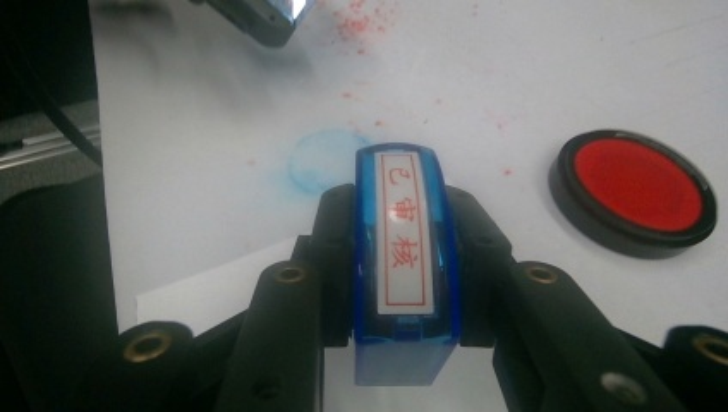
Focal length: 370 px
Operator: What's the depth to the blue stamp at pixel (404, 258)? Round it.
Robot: Roughly 3 inches from the viewpoint.
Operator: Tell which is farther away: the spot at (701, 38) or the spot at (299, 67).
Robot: The spot at (701, 38) is further away.
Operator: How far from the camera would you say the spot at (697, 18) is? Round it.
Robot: 11 inches from the camera.
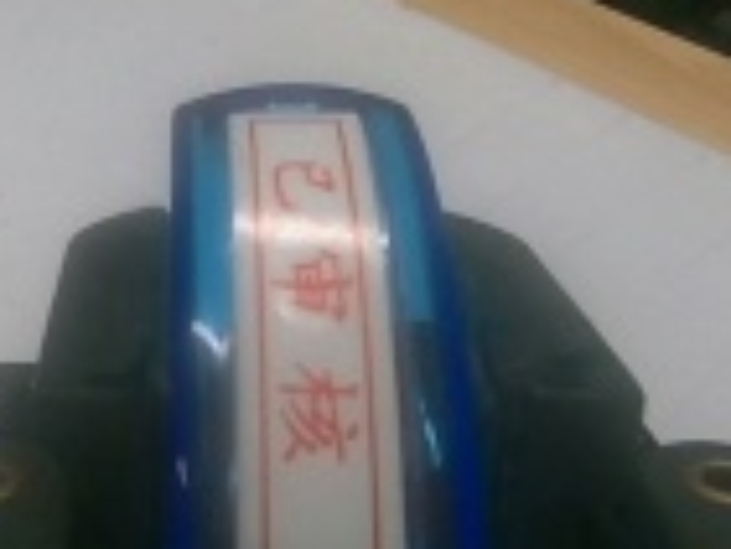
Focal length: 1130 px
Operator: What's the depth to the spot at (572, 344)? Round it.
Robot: Roughly 3 inches from the viewpoint.
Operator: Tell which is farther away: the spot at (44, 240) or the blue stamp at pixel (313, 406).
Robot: The spot at (44, 240) is further away.
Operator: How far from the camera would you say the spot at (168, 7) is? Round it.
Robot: 18 inches from the camera.
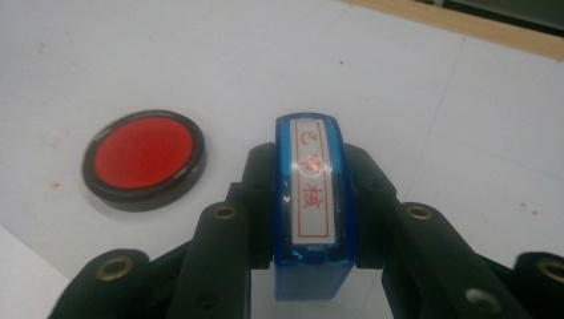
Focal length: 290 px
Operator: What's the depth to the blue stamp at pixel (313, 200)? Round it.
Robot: Roughly 3 inches from the viewpoint.
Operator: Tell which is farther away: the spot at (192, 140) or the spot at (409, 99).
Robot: The spot at (409, 99) is further away.
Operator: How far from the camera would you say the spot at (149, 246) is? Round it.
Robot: 6 inches from the camera.
